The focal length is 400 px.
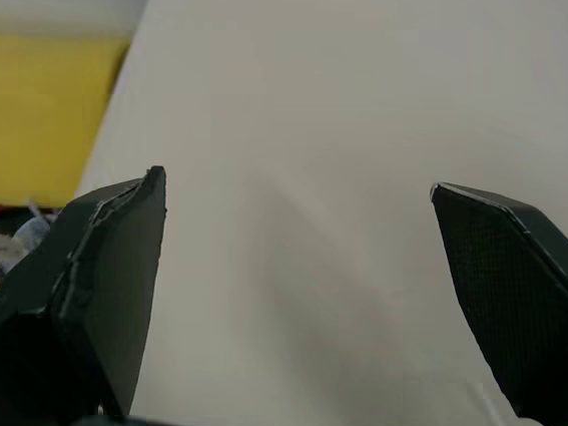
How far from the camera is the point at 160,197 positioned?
92 mm

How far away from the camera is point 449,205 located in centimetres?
9.3

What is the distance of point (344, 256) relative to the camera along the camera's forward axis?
5.57 inches

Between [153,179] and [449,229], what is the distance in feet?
0.228

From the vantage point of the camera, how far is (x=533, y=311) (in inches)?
2.52

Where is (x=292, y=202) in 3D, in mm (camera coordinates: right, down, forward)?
(3, -4, 162)

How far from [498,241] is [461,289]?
0.019m

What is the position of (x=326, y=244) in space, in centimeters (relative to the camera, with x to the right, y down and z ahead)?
(1.6, 1.1, 14.8)

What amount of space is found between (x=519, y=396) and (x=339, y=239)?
8.4 cm

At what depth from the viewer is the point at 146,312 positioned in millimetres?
80

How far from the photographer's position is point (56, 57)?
0.782m

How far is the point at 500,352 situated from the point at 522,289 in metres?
0.015

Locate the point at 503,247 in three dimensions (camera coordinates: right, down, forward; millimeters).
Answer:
(39, 6, 71)

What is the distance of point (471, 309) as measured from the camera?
8.4cm

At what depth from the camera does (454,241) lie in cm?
9.1

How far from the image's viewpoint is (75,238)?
0.197ft

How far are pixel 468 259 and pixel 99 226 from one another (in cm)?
7.2
